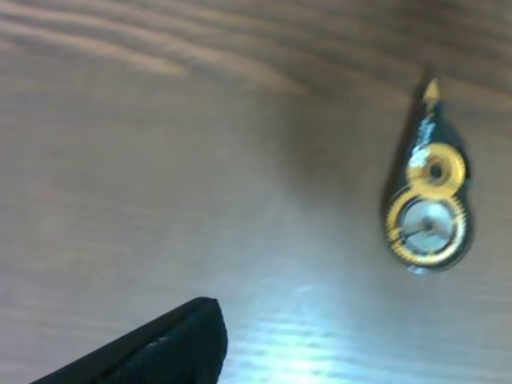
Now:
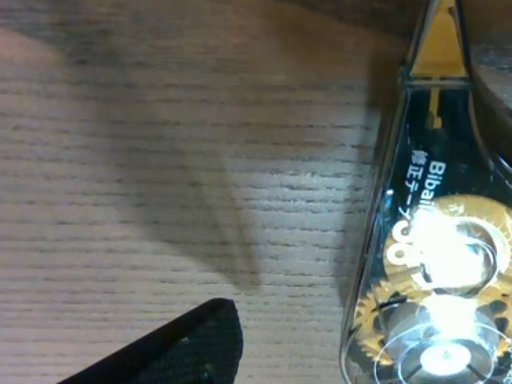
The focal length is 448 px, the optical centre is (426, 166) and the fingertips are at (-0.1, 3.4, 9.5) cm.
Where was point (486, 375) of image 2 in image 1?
[443, 236]
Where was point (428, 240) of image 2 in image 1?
[425, 158]
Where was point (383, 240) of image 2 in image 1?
[408, 157]
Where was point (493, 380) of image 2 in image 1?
[450, 241]
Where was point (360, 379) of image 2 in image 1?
[391, 234]
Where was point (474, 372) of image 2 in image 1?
[437, 234]
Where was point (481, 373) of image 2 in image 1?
[444, 236]
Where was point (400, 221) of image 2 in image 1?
[415, 149]
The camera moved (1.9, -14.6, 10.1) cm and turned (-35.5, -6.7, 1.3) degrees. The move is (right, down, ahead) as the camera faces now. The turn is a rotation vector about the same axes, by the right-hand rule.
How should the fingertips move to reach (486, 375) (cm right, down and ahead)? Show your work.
Match in image 1: (443, 236)
Lens distortion: small
Without the rotation = (443, 236) rotated by (35.5, 6.7, -1.3) degrees = (501, -61)
Shift in y = -61 - 375 = -436 px
Pixels from centre = -61 - 166 = -227 px
Depth = (focal length · move down - pixels from centre · move ahead) / shift = (448 · (-14.6) - (-227) · 10.1) / (-436) = (-6540.8 - (-2292.7)) / (-436) = -4248.1 / (-436) = 9.7 cm
Right of the camera = (x - centre x) · depth / focal length = (486 - 426) · 9.7 / 448 = 1.3 cm
Down from the camera = (y - centre y) · depth / focal length = (375 - 166) · 9.7 / 448 = 4.5 cm
Offset = (right, down, depth) - fingertips = (1.3, 4.5, 9.7) - (-0.1, 3.4, 9.5) = (1.4, 1.1, 0.2) cm
If I closed now, would that point be between the fingertips? maybe
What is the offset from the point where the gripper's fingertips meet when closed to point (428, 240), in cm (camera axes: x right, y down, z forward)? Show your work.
Match in image 1: (425, 158)
Lens distortion: small
Without the rotation = (425, 158) rotated by (35.5, 6.7, -1.3) degrees = (482, -168)
Shift in y = -168 - 240 = -408 px
Pixels from centre = -168 - 166 = -334 px
Depth = (focal length · move down - pixels from centre · move ahead) / shift = (448 · (-14.6) - (-334) · 10.1) / (-408) = (-6540.8 - (-3373.4)) / (-408) = -3167.4 / (-408) = 7.8 cm
Right of the camera = (x - centre x) · depth / focal length = (428 - 426) · 7.8 / 448 = 0.0 cm
Down from the camera = (y - centre y) · depth / focal length = (240 - 166) · 7.8 / 448 = 1.3 cm
Offset = (right, down, depth) - fingertips = (0.0, 1.3, 7.8) - (-0.1, 3.4, 9.5) = (0.1, -2.1, -1.7) cm
If I closed now, would that point be between the fingertips? no
